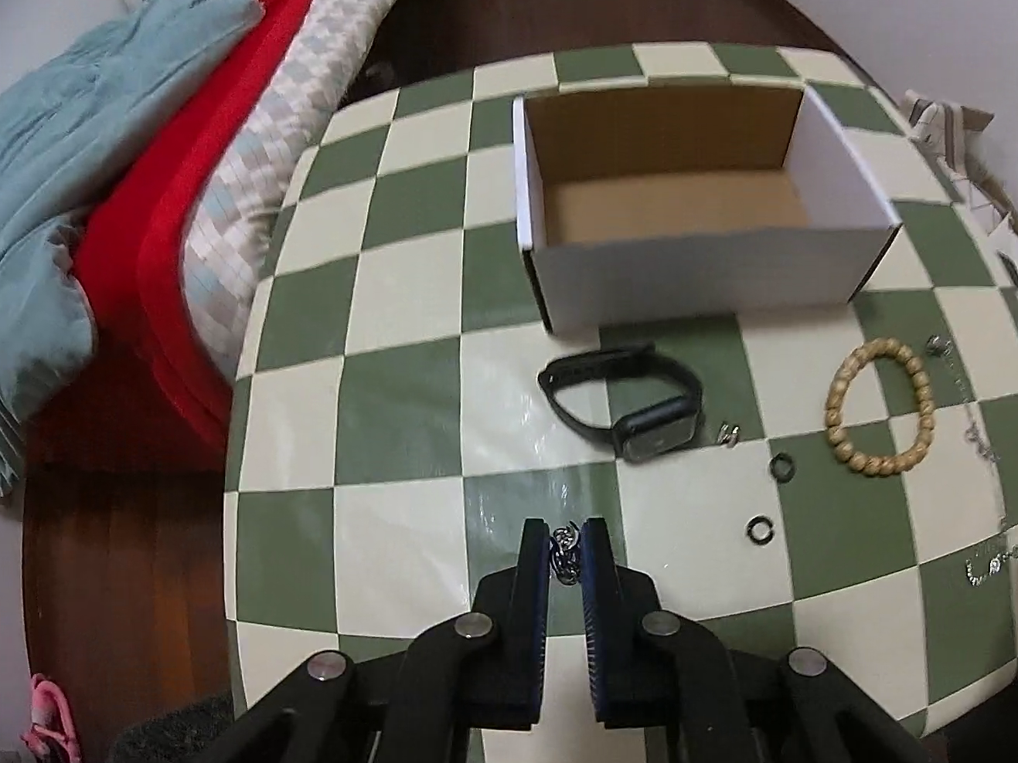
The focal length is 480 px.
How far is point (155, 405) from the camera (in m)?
0.382
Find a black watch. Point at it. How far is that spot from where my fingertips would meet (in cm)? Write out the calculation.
Where the fingertips would meet: at (559, 530), depth ≈ 13.1 cm
Black watch: at (649, 432), depth ≈ 19.4 cm
Forward = object depth - fingertip depth = 19.4 - 13.1 = 6.3 cm
Right of the fingertips ≈ 3.7 cm
Down from the fingertips ≈ -2.5 cm
Distance = √(forward² + right² + down²) = √(6.3² + 3.7² + (-2.5)²) = 7.7 cm
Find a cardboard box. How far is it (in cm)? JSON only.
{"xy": [662, 202], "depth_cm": 27.0}
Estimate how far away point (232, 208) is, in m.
0.326
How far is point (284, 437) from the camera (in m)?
0.247
